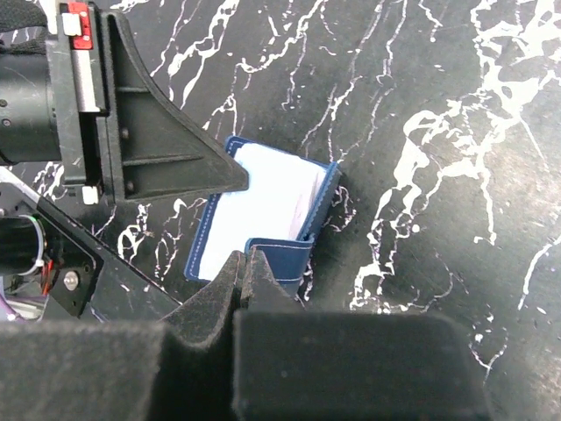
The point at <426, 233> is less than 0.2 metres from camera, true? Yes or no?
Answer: no
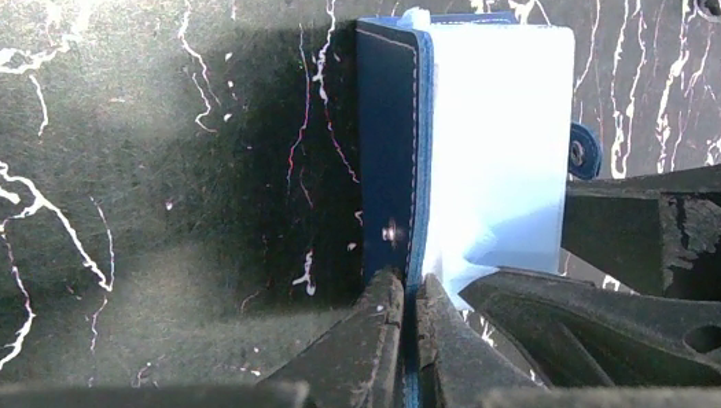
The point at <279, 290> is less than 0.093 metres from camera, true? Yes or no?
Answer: no
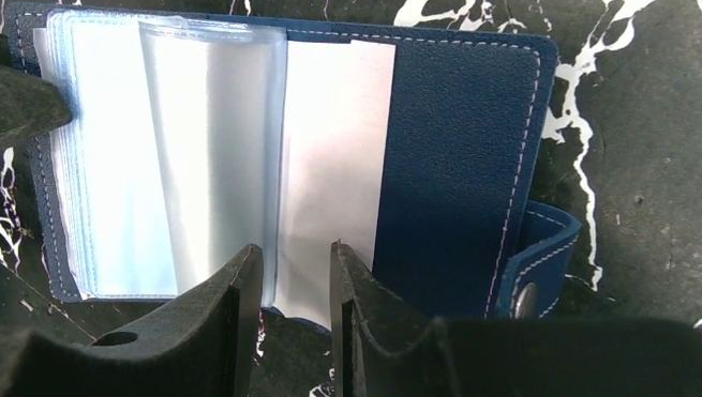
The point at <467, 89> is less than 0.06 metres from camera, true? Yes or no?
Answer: no
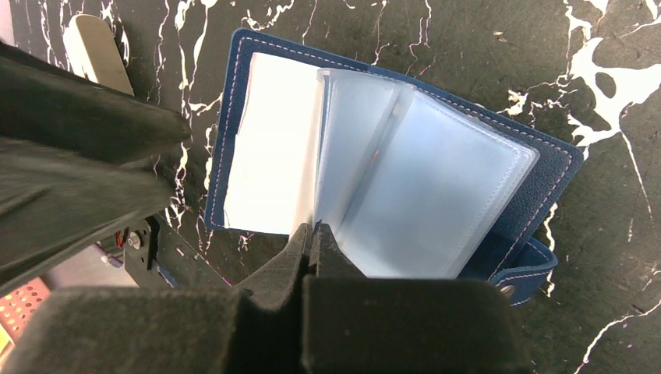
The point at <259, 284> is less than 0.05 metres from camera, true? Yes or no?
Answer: no
